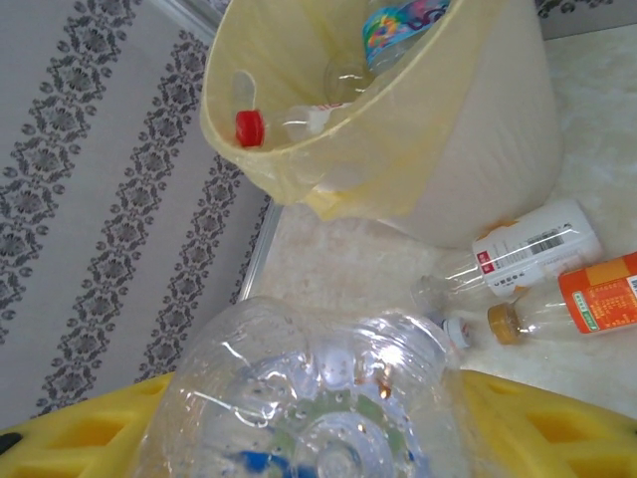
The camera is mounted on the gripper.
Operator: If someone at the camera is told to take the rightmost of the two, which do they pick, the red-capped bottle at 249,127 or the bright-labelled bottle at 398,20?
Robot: The bright-labelled bottle
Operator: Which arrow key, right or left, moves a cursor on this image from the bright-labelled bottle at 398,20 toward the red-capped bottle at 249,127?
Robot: Left
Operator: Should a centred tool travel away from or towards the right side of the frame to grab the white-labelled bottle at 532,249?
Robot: Towards
